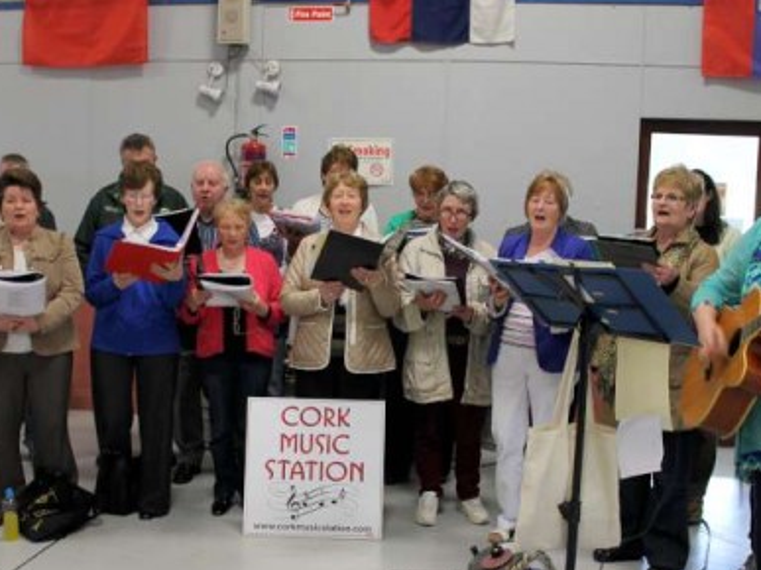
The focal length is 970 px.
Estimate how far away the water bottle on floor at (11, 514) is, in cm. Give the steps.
Opposite edges: (11, 488), (11, 541)
Physical size ≈ 22.4 cm
Size in the image = 541 - 488 = 53 px
Distance from the camera = focal length · physical size / size in the image = 970 · 22.4 / 53 = 410.0 cm
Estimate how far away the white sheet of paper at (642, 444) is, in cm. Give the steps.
Opposite edges: (638, 416), (638, 476)
Physical size ≈ 18.9 cm
Size in the image = 476 - 416 = 60 px
Distance from the camera = focal length · physical size / size in the image = 970 · 18.9 / 60 = 305.6 cm
